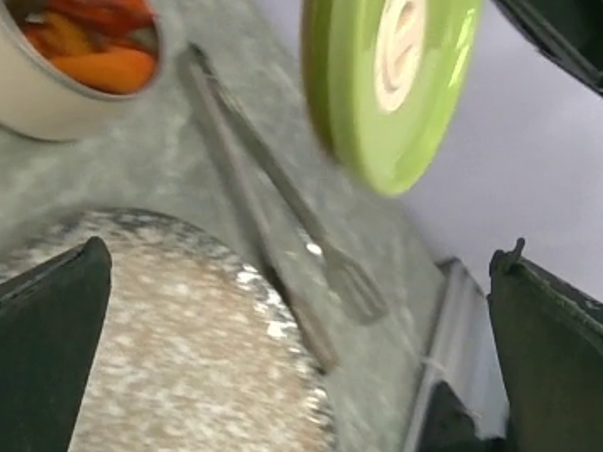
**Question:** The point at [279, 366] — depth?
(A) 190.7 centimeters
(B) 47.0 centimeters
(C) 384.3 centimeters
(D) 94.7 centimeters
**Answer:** B

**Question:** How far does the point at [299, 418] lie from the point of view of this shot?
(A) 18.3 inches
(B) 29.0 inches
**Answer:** A

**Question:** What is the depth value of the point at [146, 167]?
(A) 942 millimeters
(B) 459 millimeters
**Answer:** B

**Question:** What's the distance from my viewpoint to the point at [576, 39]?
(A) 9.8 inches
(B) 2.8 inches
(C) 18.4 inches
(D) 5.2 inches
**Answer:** A

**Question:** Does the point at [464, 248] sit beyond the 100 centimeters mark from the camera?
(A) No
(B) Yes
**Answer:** A

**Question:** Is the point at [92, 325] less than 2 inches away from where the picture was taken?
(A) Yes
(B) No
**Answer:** B

